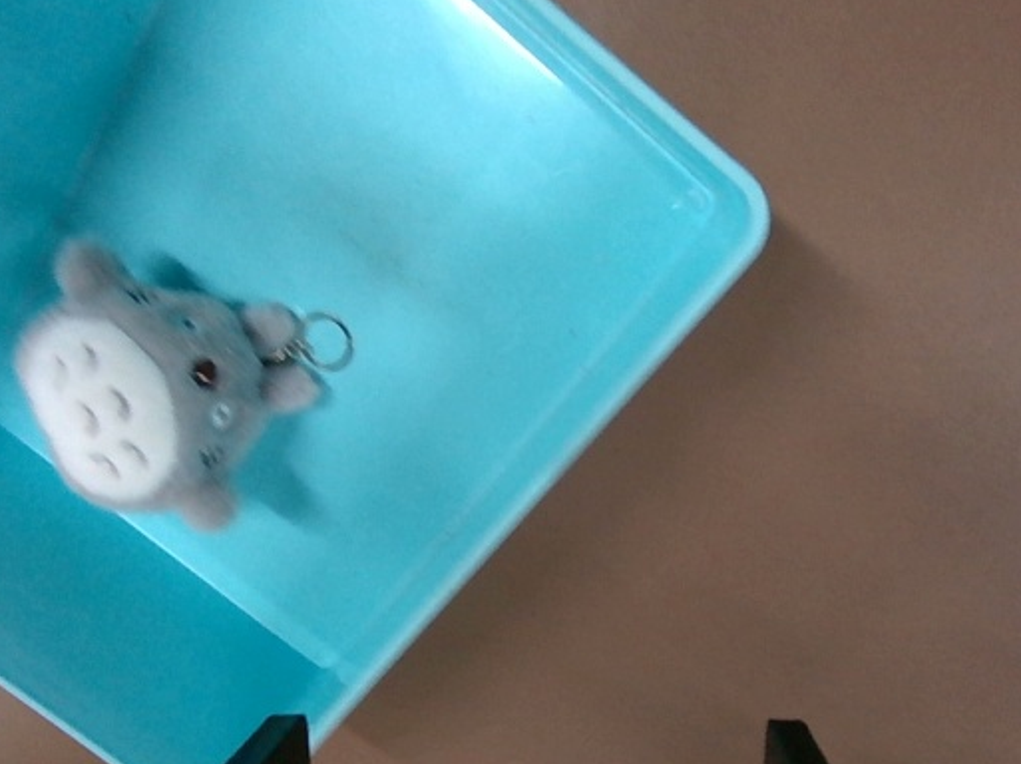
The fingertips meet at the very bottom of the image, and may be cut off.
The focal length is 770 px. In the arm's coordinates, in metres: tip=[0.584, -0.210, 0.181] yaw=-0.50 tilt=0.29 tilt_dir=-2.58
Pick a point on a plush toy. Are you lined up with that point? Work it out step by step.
Plush toy: pixel (144, 406)
Going straight down, the gripper lands at: (620, 474)
Error right in the image ≈ -0.169 m
Error up in the image ≈ 0.044 m
Image right, in the arm's axes = (cos(yaw), sin(yaw)) = (cos(-0.50), sin(-0.50)) = (0.878, -0.479)
Image up, in the arm's axes = (-sin(yaw), cos(yaw)) = (0.479, 0.878)
Move = error right · image right + error up · image up = -0.169 · (0.878, -0.479) + 0.044 · (0.479, 0.878) = (-0.127, 0.120) m
Goal = tip + move = (0.584, -0.210) + (-0.127, 0.120) = (0.457, -0.090) m
Distance to move = √((-0.127)² + 0.120²) = 0.175 m
Lined up (within 0.02 m)? 0.175 ≥ 0.02, so no
